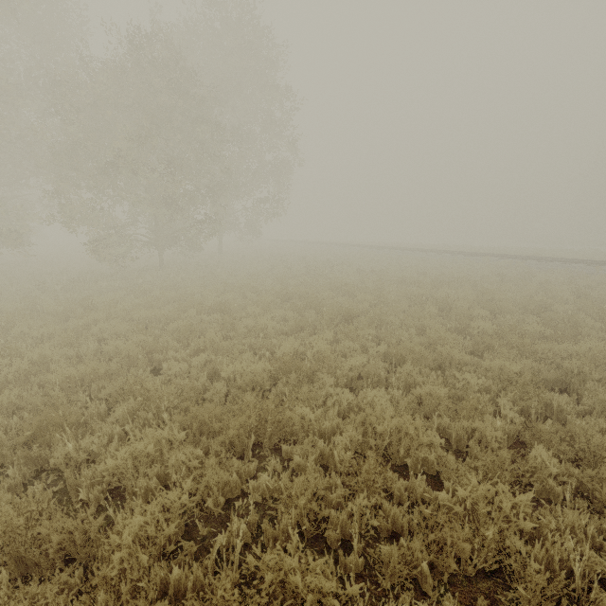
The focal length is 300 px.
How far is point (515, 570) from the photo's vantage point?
2.64 meters

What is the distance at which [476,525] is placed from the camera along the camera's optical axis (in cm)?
313

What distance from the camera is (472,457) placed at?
3.95 m

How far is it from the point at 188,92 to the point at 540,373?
17097 millimetres

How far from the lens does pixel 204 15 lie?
18.6 m

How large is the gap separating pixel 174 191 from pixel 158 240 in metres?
4.17

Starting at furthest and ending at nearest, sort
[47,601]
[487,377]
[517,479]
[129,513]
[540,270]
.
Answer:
[540,270]
[487,377]
[517,479]
[129,513]
[47,601]

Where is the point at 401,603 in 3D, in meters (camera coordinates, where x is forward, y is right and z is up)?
(2.58, 0.84, -2.56)

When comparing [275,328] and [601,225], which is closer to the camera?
[275,328]

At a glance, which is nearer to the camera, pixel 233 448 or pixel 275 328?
pixel 233 448

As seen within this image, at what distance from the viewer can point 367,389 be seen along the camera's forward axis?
523 cm

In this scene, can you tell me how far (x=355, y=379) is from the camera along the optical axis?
604 centimetres

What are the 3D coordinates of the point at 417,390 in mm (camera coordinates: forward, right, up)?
(5023, 1892, -1452)

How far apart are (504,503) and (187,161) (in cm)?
1914

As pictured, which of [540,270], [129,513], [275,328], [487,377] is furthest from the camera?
[540,270]

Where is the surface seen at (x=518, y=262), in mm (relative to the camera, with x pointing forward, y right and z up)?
(19938, 14174, 2648)

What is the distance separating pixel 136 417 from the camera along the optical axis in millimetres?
4656

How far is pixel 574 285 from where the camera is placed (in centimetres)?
1309

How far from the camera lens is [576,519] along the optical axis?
2.99 meters

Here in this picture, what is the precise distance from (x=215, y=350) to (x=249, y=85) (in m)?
21.1

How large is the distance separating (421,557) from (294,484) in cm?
136

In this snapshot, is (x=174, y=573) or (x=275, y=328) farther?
(x=275, y=328)

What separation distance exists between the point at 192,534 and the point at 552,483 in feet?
13.6
